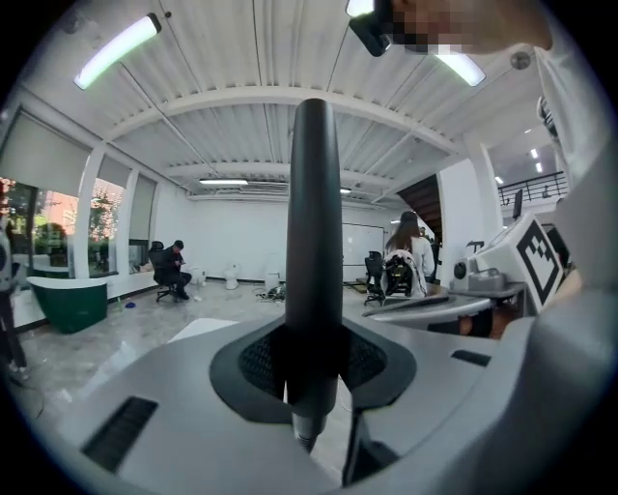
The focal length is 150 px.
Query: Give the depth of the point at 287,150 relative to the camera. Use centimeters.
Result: 231.9 centimeters
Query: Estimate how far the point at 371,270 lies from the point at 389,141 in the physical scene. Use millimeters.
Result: 2322 millimeters
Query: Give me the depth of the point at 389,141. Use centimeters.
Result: 184.9 centimeters
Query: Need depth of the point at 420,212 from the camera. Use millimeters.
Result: 3344 millimeters
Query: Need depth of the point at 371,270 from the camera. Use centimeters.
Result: 275.2 centimeters
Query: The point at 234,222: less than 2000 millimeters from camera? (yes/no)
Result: no
